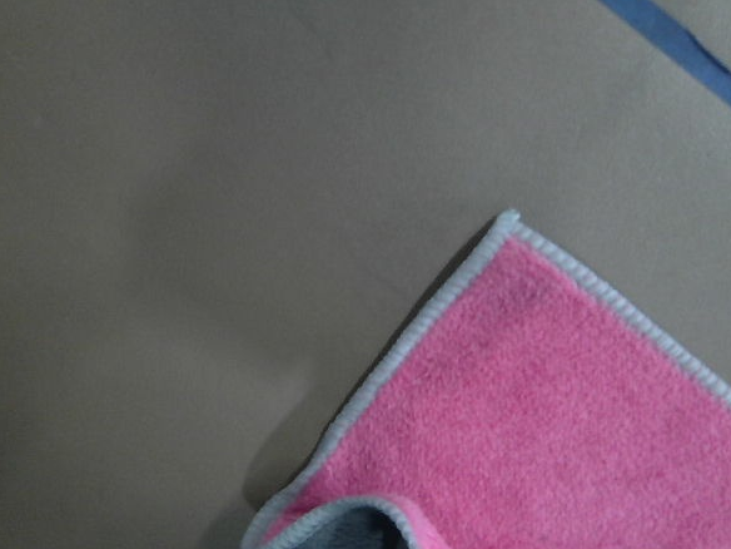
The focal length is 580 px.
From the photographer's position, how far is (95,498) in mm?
199

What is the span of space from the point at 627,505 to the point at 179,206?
18.0 cm

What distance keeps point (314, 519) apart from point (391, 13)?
0.16 metres

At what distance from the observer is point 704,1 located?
0.598 feet

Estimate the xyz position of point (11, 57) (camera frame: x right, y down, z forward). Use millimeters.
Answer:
(-111, -68, 185)

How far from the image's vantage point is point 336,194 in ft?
0.62

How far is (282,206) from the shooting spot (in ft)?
0.62

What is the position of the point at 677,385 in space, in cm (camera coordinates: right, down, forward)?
(10.4, 3.7, 19.2)

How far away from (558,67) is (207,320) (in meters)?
0.14

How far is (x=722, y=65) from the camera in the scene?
0.604ft

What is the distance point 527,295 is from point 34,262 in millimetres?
161

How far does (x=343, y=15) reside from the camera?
0.18m

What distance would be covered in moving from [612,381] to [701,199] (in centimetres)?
6.6

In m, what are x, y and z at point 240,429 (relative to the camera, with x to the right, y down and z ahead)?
(-0.042, 0.052, 0.196)

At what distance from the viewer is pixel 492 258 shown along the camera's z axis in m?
0.19

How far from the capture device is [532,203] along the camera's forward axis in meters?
0.19

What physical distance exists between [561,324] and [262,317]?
0.324 feet

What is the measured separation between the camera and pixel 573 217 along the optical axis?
0.19 m
